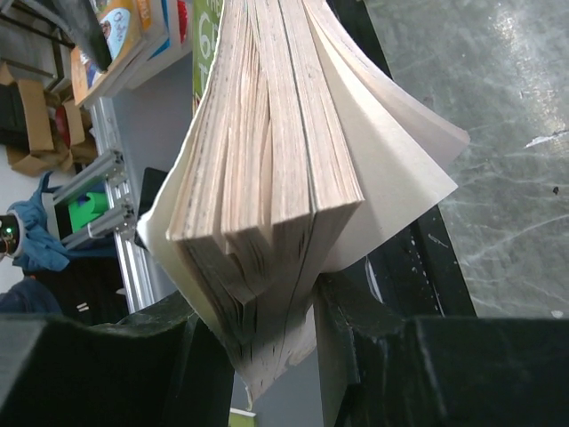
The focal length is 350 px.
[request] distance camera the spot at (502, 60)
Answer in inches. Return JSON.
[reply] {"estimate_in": 14.9}
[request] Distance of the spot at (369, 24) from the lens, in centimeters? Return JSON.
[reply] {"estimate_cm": 45.9}
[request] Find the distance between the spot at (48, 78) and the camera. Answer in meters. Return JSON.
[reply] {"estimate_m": 2.057}
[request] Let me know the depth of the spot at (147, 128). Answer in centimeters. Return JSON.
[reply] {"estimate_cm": 69.2}
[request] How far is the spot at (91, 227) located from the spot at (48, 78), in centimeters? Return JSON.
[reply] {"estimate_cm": 185.9}
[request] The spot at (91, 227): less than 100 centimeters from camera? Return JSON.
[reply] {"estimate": true}
